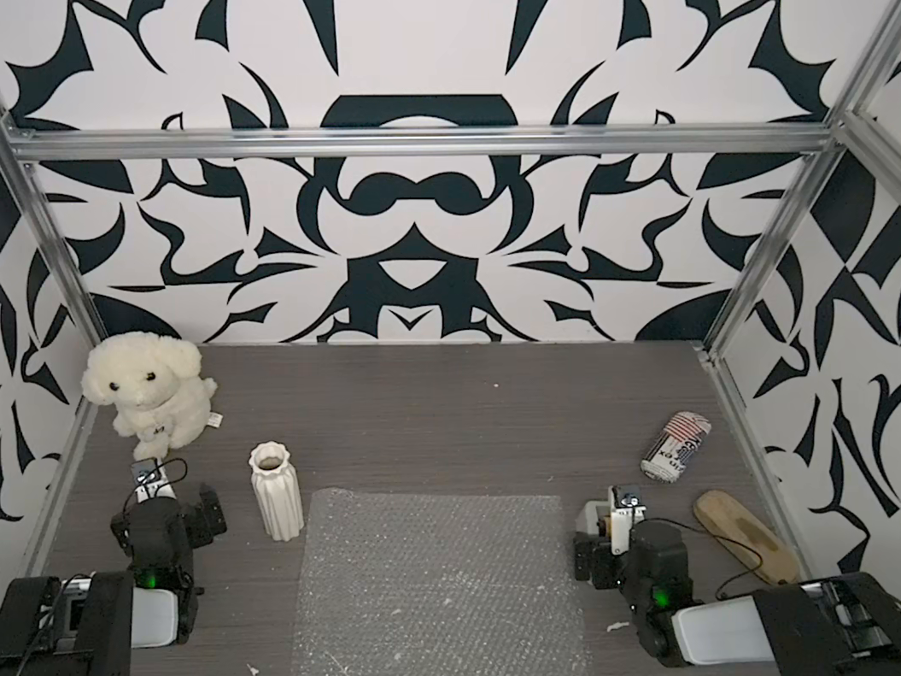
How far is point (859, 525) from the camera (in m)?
0.91
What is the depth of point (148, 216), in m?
1.06
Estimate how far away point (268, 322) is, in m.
1.22
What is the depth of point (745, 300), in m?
1.17
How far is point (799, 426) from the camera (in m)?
1.02
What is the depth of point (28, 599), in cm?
50.2
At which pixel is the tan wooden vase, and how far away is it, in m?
(740, 531), 0.949 m
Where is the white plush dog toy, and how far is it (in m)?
(155, 389), 0.948 m
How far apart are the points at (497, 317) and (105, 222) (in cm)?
70.5
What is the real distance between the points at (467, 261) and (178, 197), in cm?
49.4
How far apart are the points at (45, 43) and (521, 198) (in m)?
0.71
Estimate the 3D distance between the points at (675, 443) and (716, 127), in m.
0.48
